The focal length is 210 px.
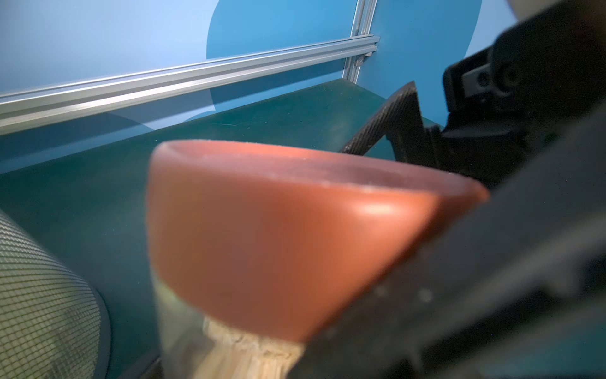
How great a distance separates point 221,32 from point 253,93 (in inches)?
4.14

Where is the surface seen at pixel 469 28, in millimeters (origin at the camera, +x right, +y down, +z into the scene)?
(327, -314, 407)

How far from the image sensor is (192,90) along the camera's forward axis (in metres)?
0.34

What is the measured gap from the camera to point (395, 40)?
19.87 inches

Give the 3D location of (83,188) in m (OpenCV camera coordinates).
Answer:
(-0.267, -0.018, 0.263)

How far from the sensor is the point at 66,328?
0.15m

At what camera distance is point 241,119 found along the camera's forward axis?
1.297 feet

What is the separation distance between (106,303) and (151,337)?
0.06 metres

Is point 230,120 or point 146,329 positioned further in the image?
point 230,120

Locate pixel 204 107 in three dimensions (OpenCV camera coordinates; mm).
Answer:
(-174, -166, 392)

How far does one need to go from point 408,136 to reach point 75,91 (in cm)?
36.2

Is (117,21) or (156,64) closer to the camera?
(117,21)

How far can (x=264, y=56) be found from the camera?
0.40 m

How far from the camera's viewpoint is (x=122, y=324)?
0.18 metres

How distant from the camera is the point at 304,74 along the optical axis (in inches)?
19.62

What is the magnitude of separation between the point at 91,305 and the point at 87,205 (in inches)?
4.93

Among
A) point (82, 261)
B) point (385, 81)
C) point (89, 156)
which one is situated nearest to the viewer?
point (82, 261)

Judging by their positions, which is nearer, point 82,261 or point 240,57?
point 82,261

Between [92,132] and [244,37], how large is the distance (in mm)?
283

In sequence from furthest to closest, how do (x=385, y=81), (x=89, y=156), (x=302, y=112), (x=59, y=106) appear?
(x=385, y=81)
(x=302, y=112)
(x=89, y=156)
(x=59, y=106)

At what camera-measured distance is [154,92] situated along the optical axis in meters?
0.30

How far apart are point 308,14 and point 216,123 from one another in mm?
291

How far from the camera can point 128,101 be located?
0.28 metres
